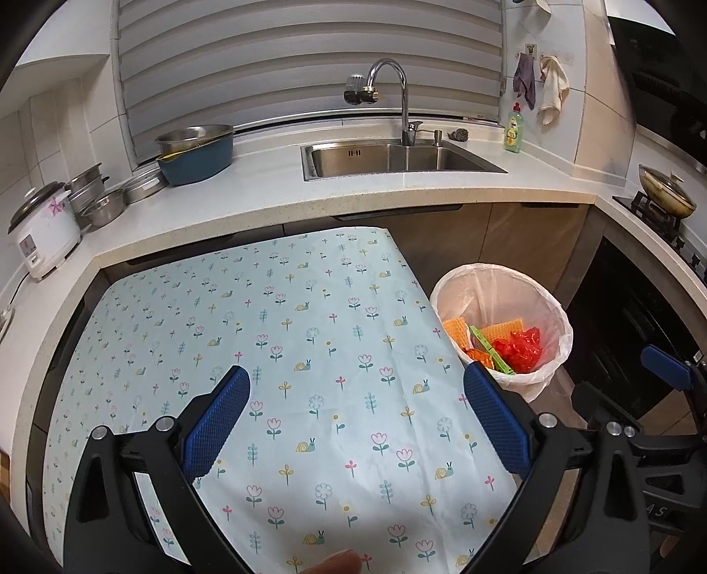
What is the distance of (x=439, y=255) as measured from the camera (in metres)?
0.68

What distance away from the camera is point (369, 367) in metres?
0.30

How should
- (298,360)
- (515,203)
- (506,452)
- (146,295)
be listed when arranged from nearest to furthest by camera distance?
1. (506,452)
2. (298,360)
3. (146,295)
4. (515,203)

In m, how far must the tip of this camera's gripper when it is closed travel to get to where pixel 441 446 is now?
0.17

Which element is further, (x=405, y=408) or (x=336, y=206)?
(x=336, y=206)

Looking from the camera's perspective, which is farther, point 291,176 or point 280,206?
point 291,176

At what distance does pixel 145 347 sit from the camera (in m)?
0.32

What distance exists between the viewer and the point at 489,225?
64.0 centimetres

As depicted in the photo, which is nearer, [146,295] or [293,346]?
[293,346]

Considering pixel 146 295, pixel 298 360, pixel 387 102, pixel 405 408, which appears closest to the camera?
pixel 405 408

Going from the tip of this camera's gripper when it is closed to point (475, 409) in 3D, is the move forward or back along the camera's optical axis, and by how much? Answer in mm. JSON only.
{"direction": "back", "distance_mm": 32}

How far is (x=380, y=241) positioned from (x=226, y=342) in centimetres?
31.5

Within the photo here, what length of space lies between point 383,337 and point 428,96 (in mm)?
1073

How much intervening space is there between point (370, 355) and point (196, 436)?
258 mm

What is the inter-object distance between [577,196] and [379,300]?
76.8cm

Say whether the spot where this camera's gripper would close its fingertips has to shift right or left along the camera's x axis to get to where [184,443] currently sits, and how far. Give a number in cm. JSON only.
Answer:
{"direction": "left", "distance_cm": 5.1}

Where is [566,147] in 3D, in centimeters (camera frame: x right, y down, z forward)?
(80.0, -52.6, 68.9)

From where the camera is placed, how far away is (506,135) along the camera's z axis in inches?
34.45

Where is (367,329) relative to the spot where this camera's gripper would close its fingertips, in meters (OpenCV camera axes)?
(0.017, 0.019, 0.210)

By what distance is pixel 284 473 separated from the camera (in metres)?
0.21

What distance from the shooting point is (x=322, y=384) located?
0.935ft

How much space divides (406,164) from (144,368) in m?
0.99

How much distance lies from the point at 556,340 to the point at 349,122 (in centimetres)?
98.1

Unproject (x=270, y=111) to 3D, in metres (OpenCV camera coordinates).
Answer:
(-0.319, -0.665, 0.846)

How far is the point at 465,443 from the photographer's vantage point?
0.22 m

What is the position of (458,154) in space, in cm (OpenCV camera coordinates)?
(36.3, -46.4, 82.5)

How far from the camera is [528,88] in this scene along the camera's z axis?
0.71 metres
